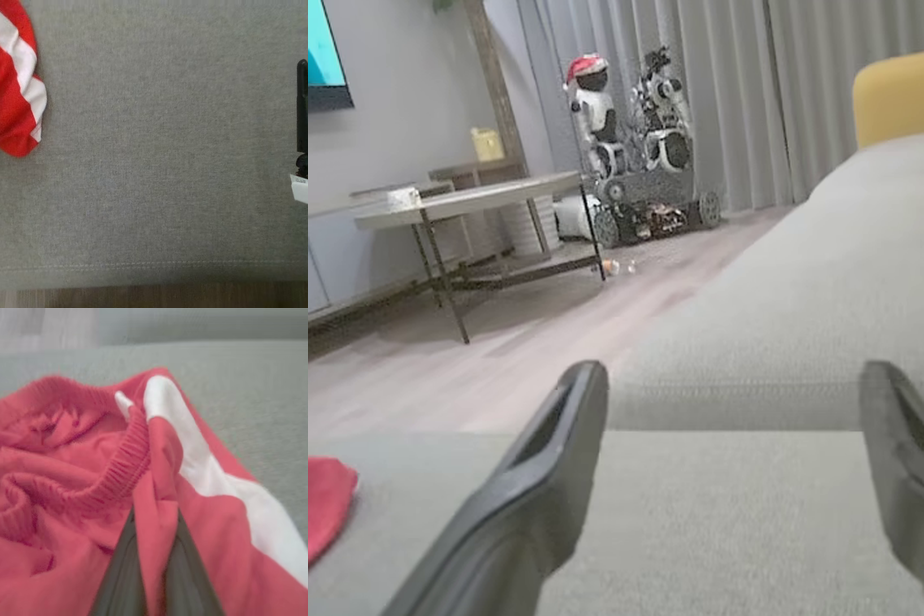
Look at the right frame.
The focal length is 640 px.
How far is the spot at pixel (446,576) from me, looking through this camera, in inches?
3 in from the camera.
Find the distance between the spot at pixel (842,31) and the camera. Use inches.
I'd estimate 130 in.
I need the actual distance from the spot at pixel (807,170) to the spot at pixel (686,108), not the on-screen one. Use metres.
Roughly 0.78 m in a straight line.
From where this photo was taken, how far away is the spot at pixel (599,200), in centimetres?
353 cm, roughly.
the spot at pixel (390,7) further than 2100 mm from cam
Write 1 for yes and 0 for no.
1
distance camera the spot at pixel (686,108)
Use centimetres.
That's 352 cm.
